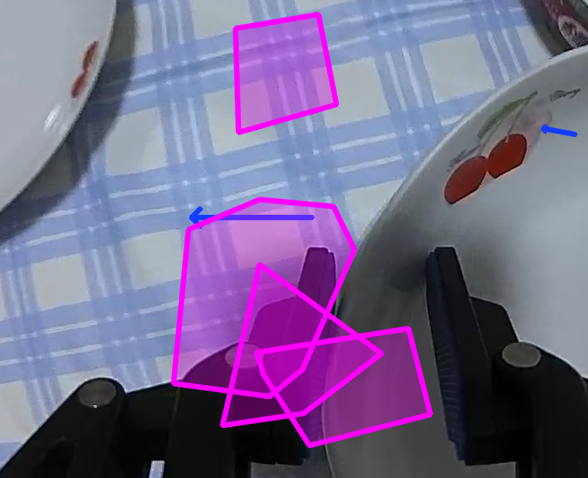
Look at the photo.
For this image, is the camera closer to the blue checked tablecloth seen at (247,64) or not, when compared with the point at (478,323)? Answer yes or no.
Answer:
No
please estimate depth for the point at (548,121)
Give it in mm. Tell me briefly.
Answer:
Looks like 114 mm.
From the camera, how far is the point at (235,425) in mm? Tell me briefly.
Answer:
Depth: 71 mm.
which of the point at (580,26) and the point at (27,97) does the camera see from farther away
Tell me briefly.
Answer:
The point at (27,97) is further away.
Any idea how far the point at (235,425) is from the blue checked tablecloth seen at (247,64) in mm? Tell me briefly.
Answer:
About 175 mm apart.
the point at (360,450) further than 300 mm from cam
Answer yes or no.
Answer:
No
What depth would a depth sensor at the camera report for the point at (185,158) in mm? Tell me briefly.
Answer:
Around 208 mm.
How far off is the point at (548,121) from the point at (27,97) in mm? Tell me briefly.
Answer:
That's roughly 230 mm.
